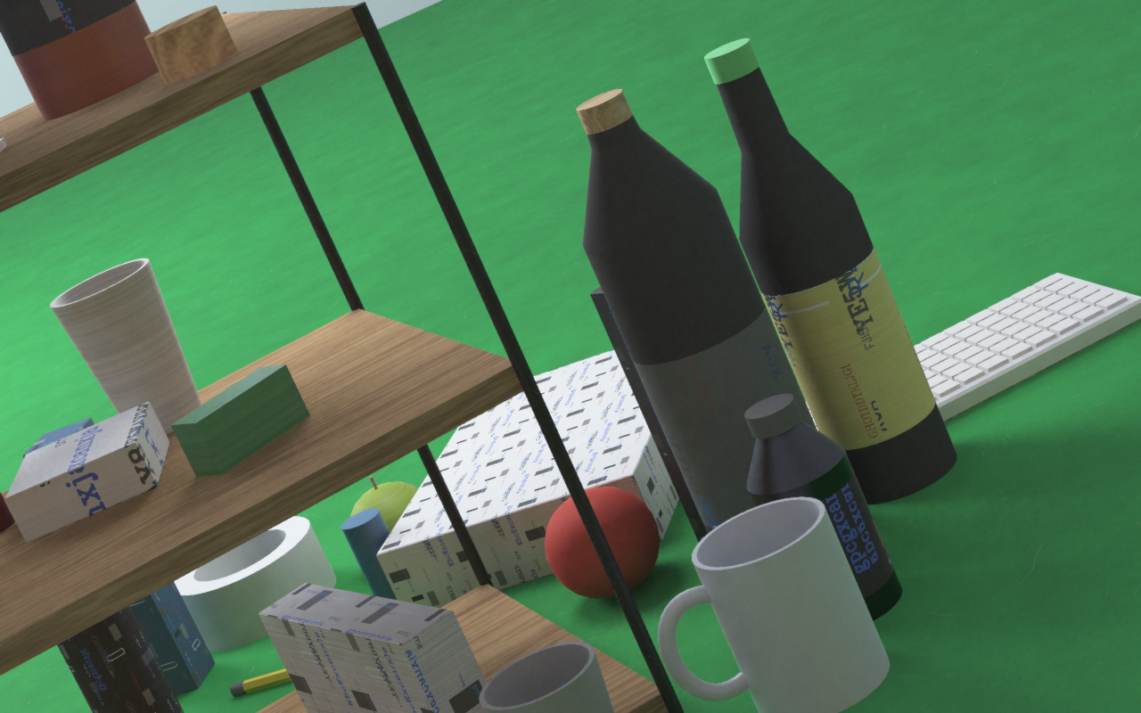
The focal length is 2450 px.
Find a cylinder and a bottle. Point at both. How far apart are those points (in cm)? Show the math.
Cylinder: pixel (191, 45), depth ≈ 127.4 cm
Bottle: pixel (829, 296), depth ≈ 150.4 cm
Gap in the image plane ≈ 37.8 cm
Depth gap = 150.4 − 127.4 = 23.0 cm
Distance = √(gap in the image plane² + depth gap²) = √(37.8² + 23.0²) = 44.2 cm
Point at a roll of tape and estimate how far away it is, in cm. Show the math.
Pixel: (252, 583)
Edges: (195, 622), (323, 552)
Apparent span = √((323 − 195)² + (622 − 552)²) = 146 px
Physical span ≈ 10.7 cm
Depth = focal length × physical span / apparent span = 2450 × 10.7 / 146 = 179.6 cm
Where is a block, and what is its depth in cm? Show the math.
Pixel: (241, 421)
Edges: (186, 456), (295, 385)
Apparent span = √((295 − 186)² + (456 − 385)²) = 130 px
Physical span ≈ 7.4 cm
Depth = focal length × physical span / apparent span = 2450 × 7.4 / 130 = 139.5 cm
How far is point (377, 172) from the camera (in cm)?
340.0
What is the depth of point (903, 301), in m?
1.91
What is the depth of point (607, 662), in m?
1.45
